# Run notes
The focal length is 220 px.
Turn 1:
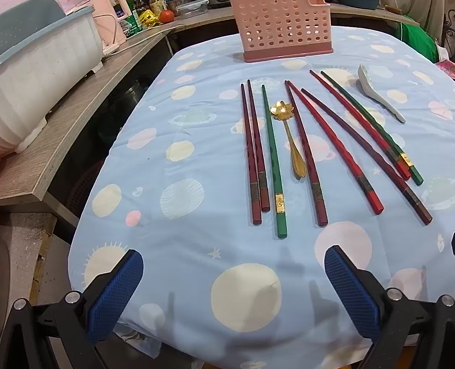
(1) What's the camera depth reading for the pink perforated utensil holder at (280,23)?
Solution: About 314 millimetres from the camera.
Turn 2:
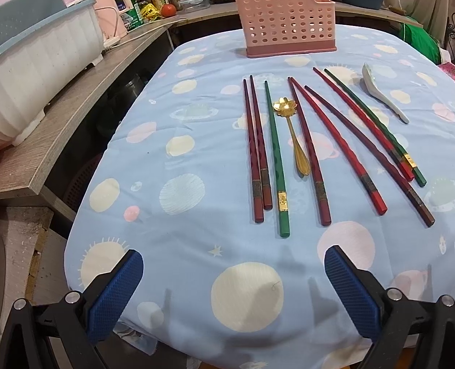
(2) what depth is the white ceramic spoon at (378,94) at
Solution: Its depth is about 229 millimetres.
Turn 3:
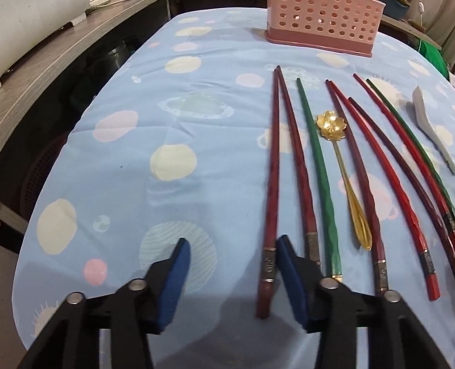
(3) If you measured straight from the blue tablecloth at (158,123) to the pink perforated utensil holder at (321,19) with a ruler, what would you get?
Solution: 273 millimetres
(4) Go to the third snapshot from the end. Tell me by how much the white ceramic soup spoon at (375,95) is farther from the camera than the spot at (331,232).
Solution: The white ceramic soup spoon at (375,95) is farther by 75 millimetres.
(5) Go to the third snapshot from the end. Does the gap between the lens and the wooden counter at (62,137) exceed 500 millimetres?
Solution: nope
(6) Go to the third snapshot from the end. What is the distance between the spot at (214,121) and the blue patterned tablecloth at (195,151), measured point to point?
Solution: 57 millimetres or so.
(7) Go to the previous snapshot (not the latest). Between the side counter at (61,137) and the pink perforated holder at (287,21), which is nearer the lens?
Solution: The side counter sits closer.
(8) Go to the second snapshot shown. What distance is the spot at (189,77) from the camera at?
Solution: Maybe 366 millimetres.
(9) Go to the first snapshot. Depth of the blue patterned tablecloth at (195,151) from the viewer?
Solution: Around 251 millimetres.
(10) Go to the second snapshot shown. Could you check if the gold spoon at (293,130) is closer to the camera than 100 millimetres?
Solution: nope
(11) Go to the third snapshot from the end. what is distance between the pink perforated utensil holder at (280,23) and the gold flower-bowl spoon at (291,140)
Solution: It's about 259 millimetres.
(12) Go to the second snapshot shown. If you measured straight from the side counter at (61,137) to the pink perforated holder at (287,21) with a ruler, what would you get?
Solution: The distance is about 406 millimetres.
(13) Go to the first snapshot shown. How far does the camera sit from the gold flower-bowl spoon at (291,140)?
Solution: Looks like 228 millimetres.
